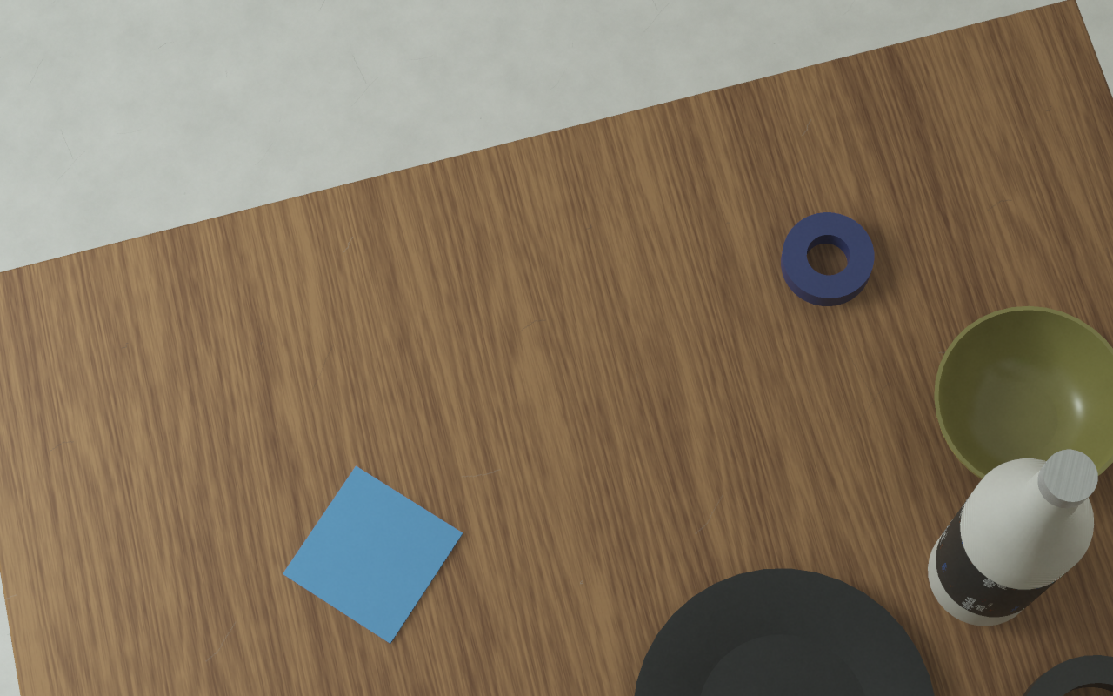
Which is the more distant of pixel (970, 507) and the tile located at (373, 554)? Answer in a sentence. In this photo, of pixel (970, 507) and the tile located at (373, 554), the more distant one is the tile located at (373, 554).
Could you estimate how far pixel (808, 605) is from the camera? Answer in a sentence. The camera sees pixel (808, 605) at a depth of 1.3 m.
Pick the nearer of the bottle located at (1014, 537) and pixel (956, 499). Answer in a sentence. In the comparison between the bottle located at (1014, 537) and pixel (956, 499), the closer to the camera is the bottle located at (1014, 537).
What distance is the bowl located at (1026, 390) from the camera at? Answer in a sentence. The z-distance from the camera to the bowl located at (1026, 390) is 1.4 m.
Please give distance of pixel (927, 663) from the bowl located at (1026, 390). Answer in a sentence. Going straight from pixel (927, 663) to the bowl located at (1026, 390) covers 0.2 m.
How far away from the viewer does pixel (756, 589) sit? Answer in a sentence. The camera sees pixel (756, 589) at a depth of 1.3 m.
